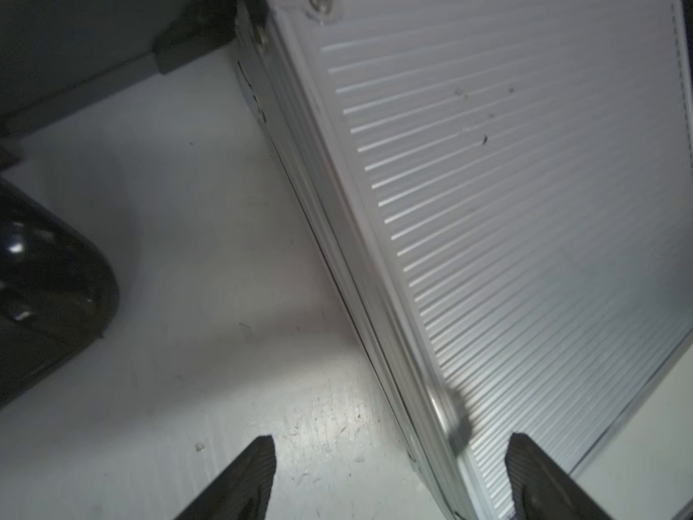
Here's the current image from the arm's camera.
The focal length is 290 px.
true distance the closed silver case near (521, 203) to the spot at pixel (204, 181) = 12 centimeters
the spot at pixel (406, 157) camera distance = 9 centimeters
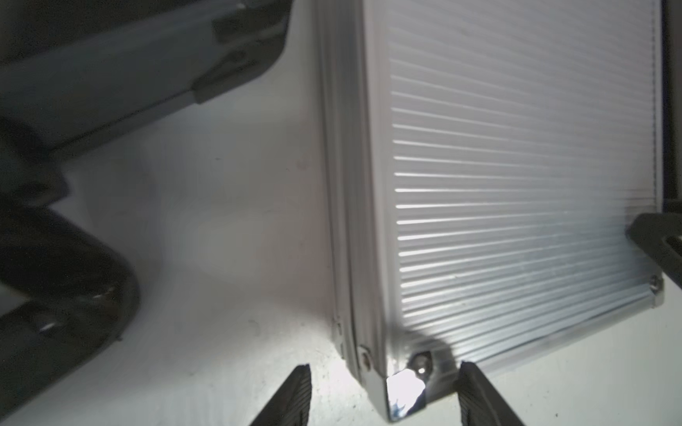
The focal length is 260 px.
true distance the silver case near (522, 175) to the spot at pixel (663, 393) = 39 centimeters
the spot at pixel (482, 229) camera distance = 10 centimeters
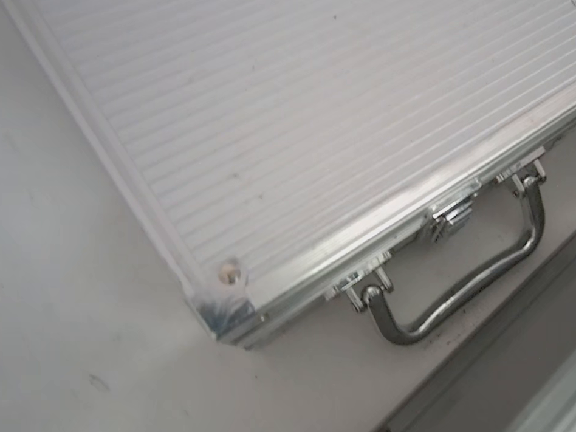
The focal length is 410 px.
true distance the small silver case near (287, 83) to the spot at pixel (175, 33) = 4 centimeters
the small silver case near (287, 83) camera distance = 14 centimeters
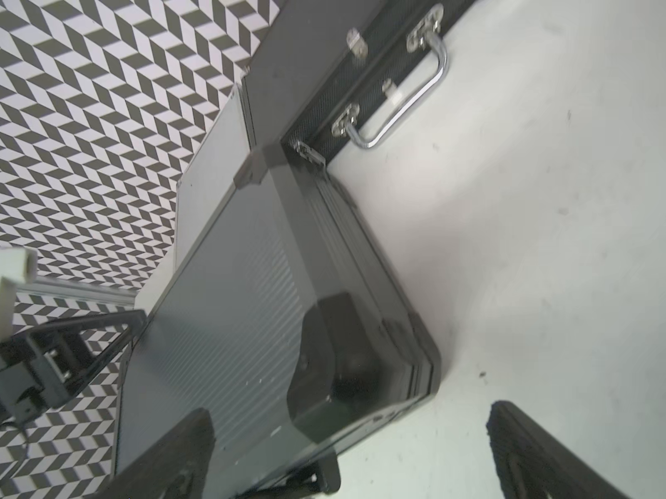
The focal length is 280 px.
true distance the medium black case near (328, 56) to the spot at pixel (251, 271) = 21 centimeters
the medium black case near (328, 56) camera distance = 27 centimeters
